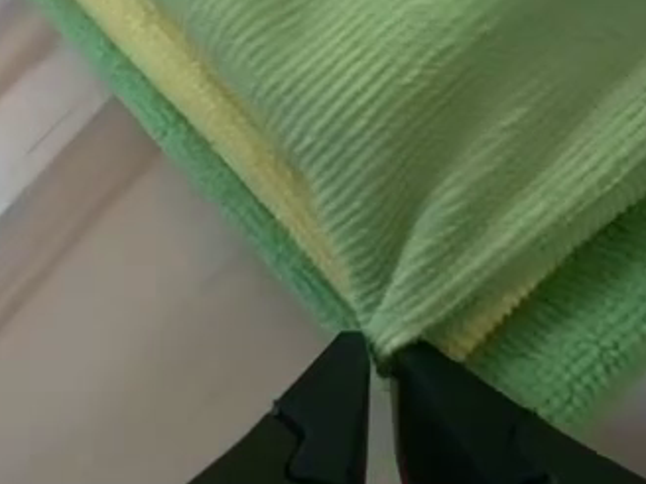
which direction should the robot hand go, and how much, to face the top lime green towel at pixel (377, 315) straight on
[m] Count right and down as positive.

-0.001, -0.011

